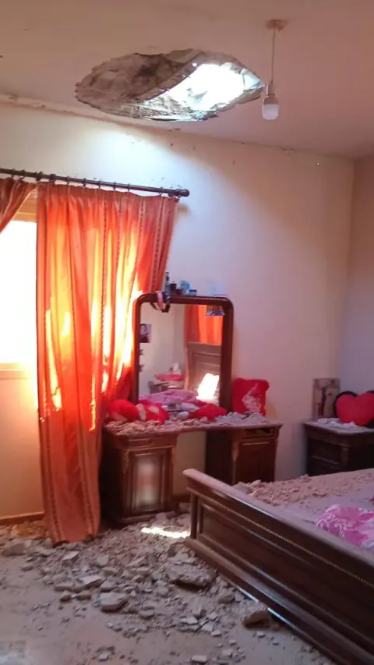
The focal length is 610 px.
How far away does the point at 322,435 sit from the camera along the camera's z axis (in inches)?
175

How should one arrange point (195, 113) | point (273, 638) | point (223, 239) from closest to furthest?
point (273, 638) < point (195, 113) < point (223, 239)

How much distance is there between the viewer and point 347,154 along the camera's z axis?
4590 mm

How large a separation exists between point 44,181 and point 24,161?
0.50 ft

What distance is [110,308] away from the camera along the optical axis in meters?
3.72

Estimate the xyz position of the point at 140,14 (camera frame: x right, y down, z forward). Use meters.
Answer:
(-0.19, -1.29, 2.49)

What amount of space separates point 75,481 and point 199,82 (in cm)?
228

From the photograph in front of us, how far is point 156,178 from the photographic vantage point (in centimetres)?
401

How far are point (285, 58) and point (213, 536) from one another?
92.2 inches

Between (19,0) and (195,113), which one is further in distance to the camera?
(195,113)

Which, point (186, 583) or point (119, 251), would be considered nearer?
point (186, 583)

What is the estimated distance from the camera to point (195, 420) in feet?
12.8

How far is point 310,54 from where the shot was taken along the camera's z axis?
2.85 metres

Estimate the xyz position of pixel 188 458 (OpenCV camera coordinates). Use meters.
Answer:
(0.01, 0.87, 4.25)

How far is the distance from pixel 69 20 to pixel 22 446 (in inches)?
92.0

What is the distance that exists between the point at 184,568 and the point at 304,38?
8.28ft

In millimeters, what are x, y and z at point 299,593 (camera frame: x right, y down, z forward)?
(444, 1030, 2418)

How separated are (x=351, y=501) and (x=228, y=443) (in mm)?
1124

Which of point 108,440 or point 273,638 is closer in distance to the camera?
point 273,638

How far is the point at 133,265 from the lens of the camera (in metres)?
3.84

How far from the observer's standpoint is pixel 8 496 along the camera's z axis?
3662 mm

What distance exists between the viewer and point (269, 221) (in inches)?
175

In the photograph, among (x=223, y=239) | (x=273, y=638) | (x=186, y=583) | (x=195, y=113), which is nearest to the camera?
(x=273, y=638)
